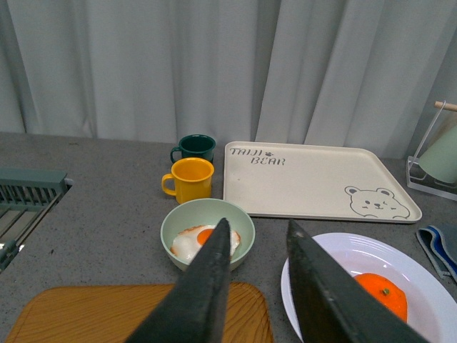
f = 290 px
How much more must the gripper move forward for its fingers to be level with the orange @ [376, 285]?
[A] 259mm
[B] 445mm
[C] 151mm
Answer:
C
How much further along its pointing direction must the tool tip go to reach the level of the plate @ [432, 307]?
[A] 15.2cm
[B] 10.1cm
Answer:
A
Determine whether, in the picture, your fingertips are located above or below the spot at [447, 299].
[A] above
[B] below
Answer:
A
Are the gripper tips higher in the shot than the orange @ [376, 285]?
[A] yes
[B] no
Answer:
A
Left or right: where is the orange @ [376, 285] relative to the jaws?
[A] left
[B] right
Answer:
B
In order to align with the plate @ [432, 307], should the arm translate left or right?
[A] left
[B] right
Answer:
B
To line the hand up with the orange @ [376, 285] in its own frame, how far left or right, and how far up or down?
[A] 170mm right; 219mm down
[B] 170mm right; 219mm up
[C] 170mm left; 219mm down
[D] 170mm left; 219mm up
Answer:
A
